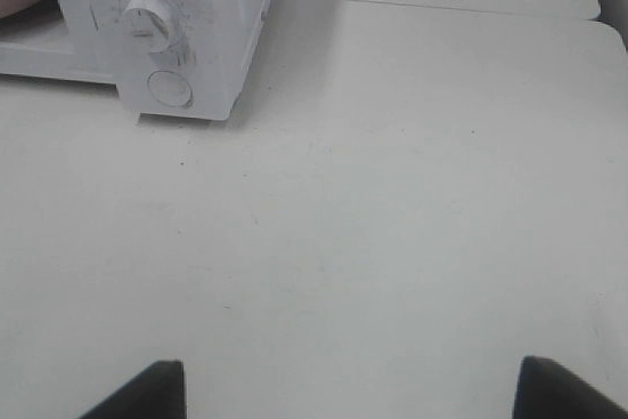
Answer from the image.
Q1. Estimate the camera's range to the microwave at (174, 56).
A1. 45.3 cm

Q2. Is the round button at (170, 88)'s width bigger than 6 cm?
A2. no

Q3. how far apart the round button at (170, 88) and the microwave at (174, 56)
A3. 3.3 cm

